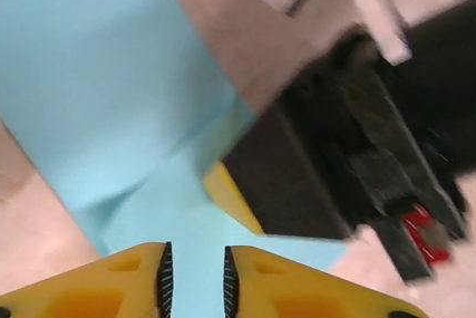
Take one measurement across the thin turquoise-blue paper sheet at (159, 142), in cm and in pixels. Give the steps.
Real size ≈ 9.7 cm
Endpoints: (67, 208), (234, 89)
Size in pixels = √((234 - 67)² + (208 - 89)²) = 205 px
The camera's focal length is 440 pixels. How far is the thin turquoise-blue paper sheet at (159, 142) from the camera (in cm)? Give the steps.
Depth = focal length · real size / size in pixels = 440 · 9.7 / 205 = 20.8 cm
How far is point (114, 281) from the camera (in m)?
0.073
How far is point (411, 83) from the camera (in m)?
0.135
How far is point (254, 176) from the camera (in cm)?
16.6
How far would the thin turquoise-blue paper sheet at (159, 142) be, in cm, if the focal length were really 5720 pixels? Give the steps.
Depth = focal length · real size / size in pixels = 5720 · 9.7 / 205 = 270.7 cm
